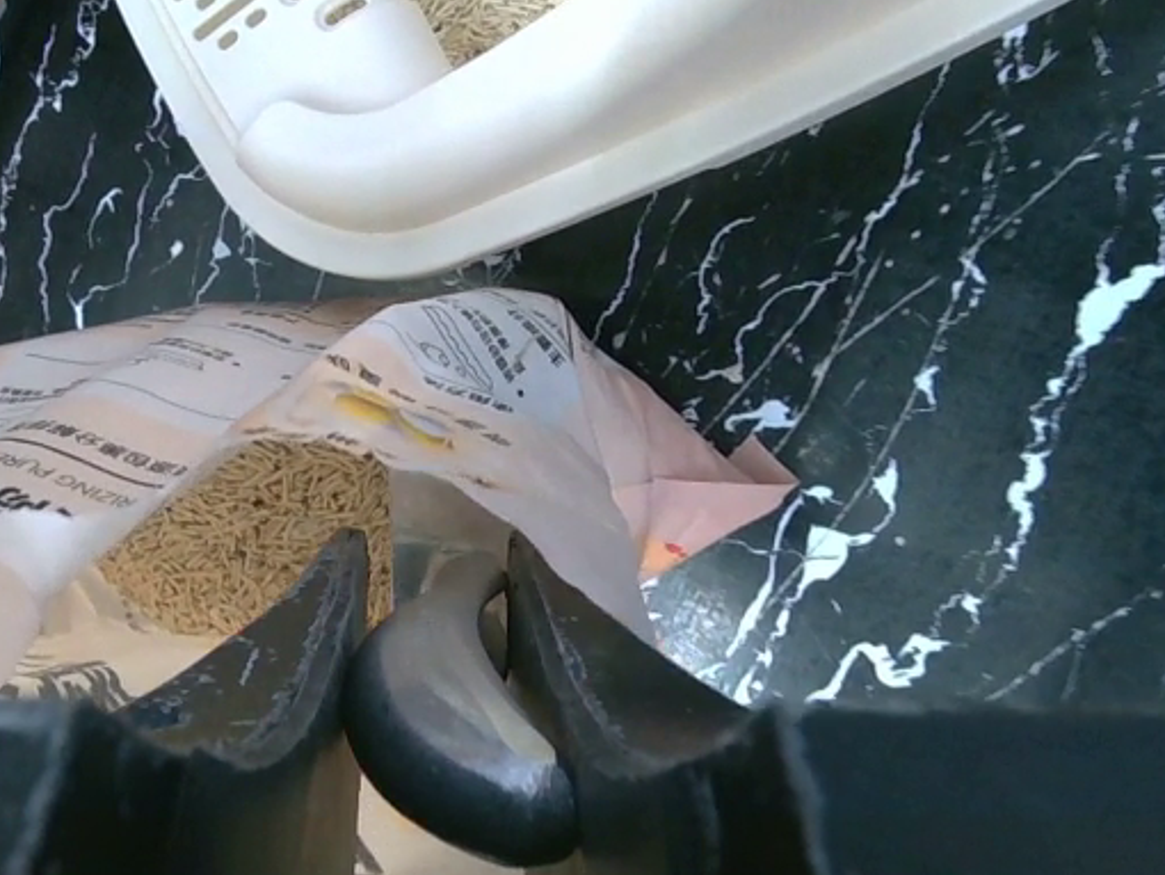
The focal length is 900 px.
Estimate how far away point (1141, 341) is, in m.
0.258
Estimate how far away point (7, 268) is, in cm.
39.0
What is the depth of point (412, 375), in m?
0.182
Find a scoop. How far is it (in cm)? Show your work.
Location: (451, 736)
Endpoints: (357, 757), (518, 704)
Span in pixels = √((518 − 357)² + (757 − 704)²) = 169 px
True span ≈ 1.8 cm
Depth = focal length × true span / span in pixels = 900 × 1.8 / 169 = 9.6 cm
